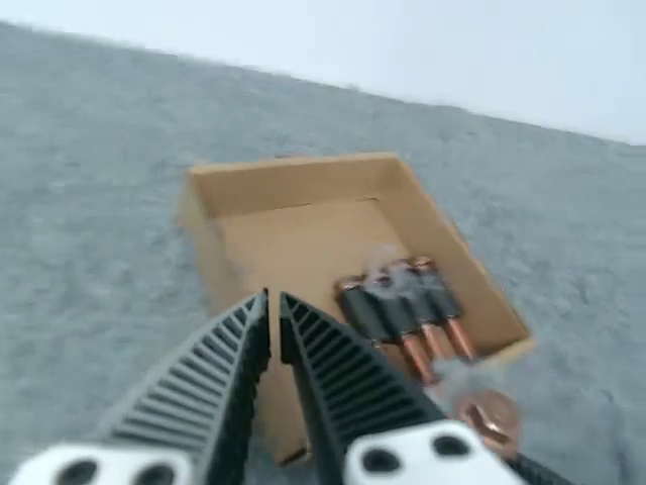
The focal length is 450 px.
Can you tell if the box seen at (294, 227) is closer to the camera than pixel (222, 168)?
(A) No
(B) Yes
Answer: A
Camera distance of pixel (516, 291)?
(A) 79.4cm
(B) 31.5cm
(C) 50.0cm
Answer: B
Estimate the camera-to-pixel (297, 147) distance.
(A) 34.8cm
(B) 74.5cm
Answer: A
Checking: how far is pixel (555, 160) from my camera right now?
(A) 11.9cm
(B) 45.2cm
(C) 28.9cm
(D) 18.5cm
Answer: B
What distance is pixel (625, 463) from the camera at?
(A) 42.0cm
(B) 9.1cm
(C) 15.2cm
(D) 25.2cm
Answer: D
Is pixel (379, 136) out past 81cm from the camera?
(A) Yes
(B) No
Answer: B
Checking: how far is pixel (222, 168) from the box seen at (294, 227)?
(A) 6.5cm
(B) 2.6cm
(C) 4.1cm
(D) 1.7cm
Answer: A
